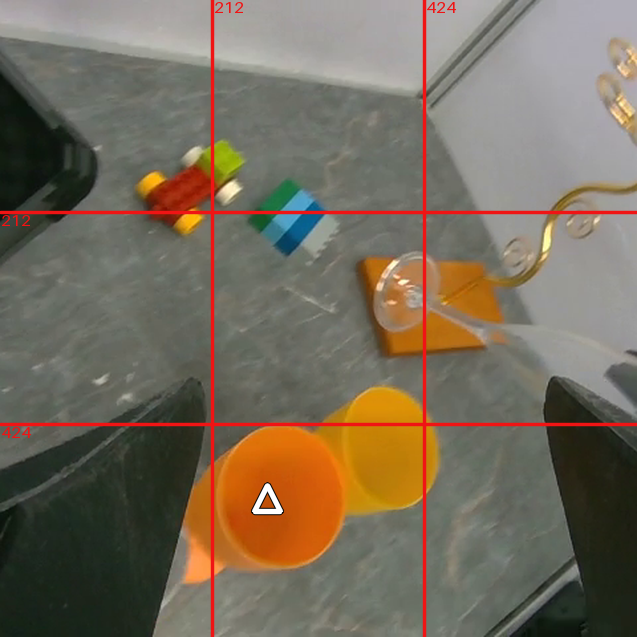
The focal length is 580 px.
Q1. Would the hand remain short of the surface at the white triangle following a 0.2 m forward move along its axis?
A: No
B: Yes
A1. A

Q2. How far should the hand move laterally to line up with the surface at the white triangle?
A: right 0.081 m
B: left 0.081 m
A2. B

